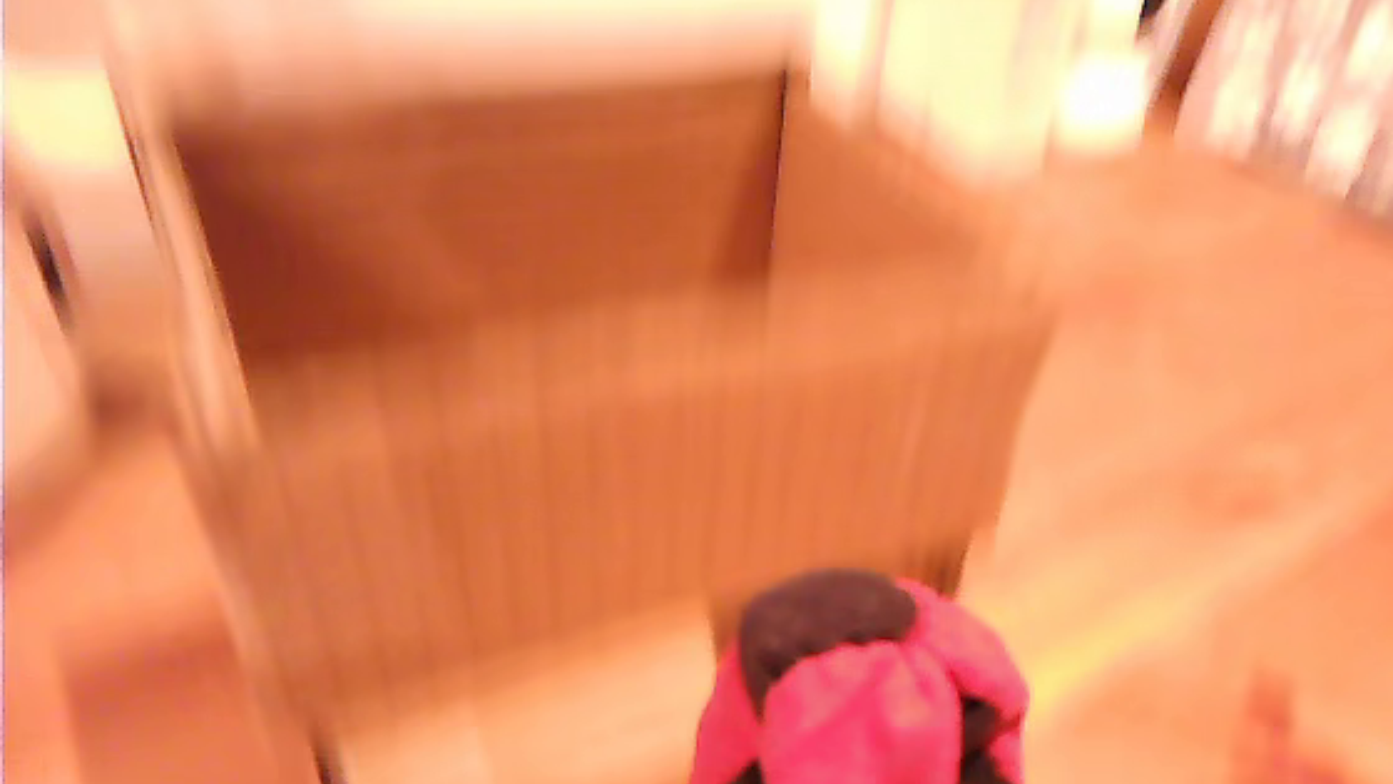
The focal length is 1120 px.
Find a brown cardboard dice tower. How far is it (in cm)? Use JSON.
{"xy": [692, 242], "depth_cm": 29.1}
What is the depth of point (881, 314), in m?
0.194
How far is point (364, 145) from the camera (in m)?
0.238
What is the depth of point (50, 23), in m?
0.310
